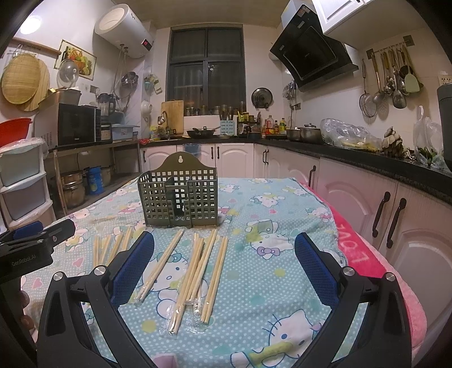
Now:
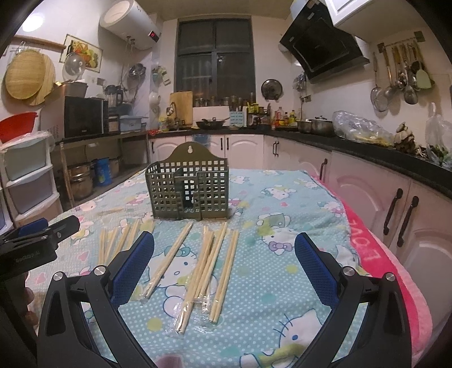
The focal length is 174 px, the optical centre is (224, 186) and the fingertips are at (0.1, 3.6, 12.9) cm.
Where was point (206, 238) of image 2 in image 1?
[196, 244]
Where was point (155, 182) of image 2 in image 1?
[147, 190]
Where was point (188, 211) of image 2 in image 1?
[179, 219]
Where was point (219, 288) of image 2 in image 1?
[209, 291]
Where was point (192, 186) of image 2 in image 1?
[183, 194]
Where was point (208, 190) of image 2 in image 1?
[198, 198]
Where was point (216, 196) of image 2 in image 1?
[206, 204]
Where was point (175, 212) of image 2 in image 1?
[166, 220]
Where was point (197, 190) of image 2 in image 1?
[187, 198]
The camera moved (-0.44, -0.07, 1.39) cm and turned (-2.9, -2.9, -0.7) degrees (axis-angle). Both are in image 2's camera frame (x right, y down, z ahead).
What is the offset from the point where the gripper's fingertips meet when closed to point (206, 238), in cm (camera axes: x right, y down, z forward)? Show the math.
Same point in image 1: (196, 244)
Lens distortion: small
With the camera's turn undone = (196, 244) rotated by (2.9, 2.9, 0.7) degrees = (205, 234)
Shift in y = 234 − 238 = -4 px, too small to triangulate
Depth by eye ≈ 30.4 cm
Right of the camera ≈ -3.4 cm
Down from the camera ≈ 9.3 cm
Offset = (right, down, depth) − fingertips = (-3.4, 9.3, 30.4) − (0.1, 3.6, 12.9) = (-3.5, 5.7, 17.5) cm
If I closed now, would that point be between the fingertips? no
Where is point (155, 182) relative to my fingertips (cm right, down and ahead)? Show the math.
Same point in image 1: (147, 190)
Lens distortion: small
With the camera's turn undone = (147, 190) rotated by (2.9, 2.9, 0.7) degrees = (157, 180)
Shift in x = 157 − 155 = 2 px, too small to triangulate
Depth by eye ≈ 34.8 cm
Right of the camera ≈ -14.6 cm
Down from the camera ≈ -0.9 cm
Offset = (right, down, depth) − fingertips = (-14.6, -0.9, 34.8) − (0.1, 3.6, 12.9) = (-14.7, -4.5, 21.9) cm
If I closed now, would that point be between the fingertips? no
